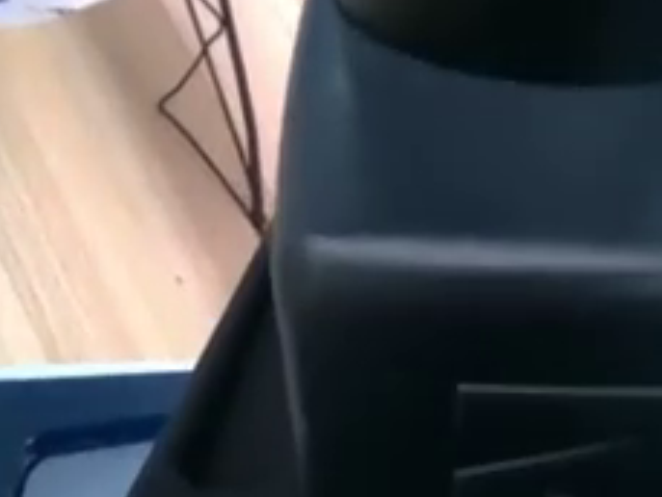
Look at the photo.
By my estimate, pixel 117,171 is 386 millimetres from the camera.
By my estimate, pixel 646,91 is 59 millimetres from the camera.
By my estimate, pixel 41,105 is 367 millimetres from the camera.
By my estimate, pixel 24,423 is 131 millimetres from the camera.
